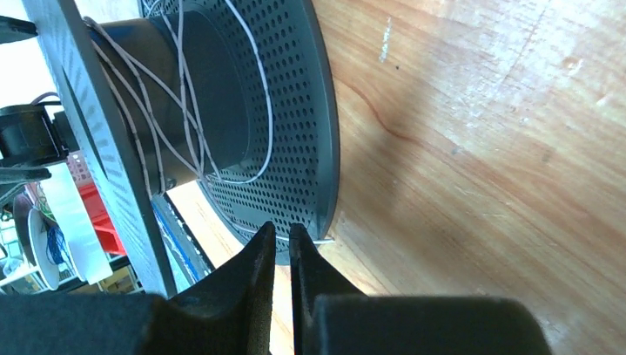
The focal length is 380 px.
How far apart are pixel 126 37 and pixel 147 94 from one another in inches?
1.11

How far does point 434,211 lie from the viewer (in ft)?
0.353

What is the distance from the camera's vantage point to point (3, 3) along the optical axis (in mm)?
649

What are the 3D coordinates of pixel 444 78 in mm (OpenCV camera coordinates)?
(31, -23, 90)

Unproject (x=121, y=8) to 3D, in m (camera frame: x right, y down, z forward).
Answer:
(-0.149, -0.131, 0.285)

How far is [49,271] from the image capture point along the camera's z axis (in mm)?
846

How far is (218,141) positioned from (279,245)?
2.55 inches

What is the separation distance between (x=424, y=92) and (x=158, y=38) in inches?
4.83

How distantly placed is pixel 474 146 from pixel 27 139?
596mm

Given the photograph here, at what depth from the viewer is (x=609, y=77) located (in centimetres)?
6.5

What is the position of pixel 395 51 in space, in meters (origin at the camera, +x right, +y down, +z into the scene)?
(0.021, -0.033, 0.098)

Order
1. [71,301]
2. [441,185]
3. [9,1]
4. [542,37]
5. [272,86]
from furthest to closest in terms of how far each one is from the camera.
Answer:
[9,1]
[272,86]
[441,185]
[542,37]
[71,301]

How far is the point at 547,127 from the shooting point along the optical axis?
0.249 ft

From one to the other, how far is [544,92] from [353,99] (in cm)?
5.5

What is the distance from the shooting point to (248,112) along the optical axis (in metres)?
0.175

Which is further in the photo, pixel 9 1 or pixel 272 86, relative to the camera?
pixel 9 1

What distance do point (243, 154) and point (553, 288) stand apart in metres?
0.143

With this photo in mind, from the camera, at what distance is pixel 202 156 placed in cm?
17.1

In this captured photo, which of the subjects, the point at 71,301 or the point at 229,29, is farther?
the point at 229,29

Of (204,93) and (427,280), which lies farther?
(204,93)

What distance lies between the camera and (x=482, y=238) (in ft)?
0.320

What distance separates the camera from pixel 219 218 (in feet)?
0.899

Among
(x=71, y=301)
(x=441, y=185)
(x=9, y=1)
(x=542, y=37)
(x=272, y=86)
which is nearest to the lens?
(x=71, y=301)
